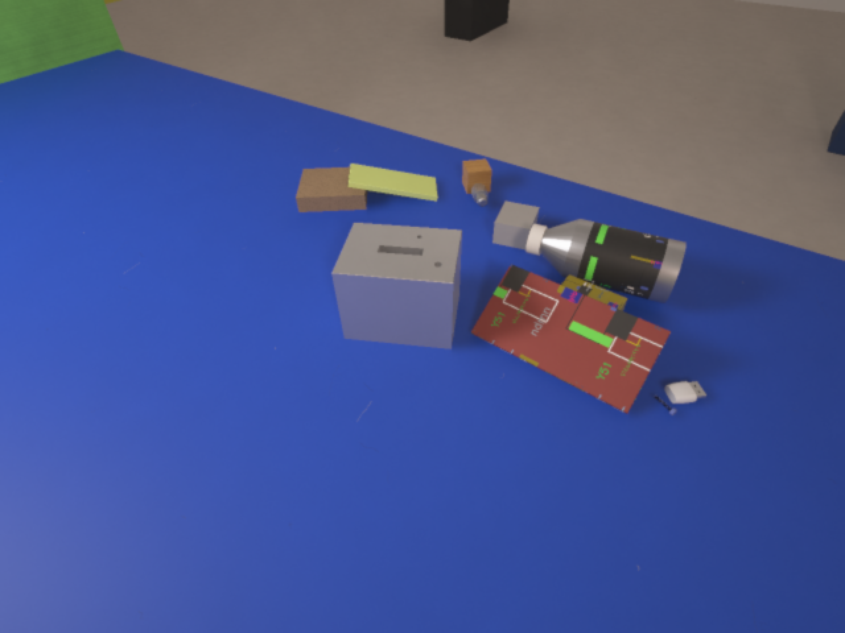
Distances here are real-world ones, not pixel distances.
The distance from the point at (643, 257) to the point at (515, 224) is 13.8 cm.
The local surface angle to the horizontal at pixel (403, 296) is 90 deg.
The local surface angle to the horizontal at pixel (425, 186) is 13 deg.
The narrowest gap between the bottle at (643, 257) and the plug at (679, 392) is 8.4 cm.
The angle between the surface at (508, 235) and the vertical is 0 deg.
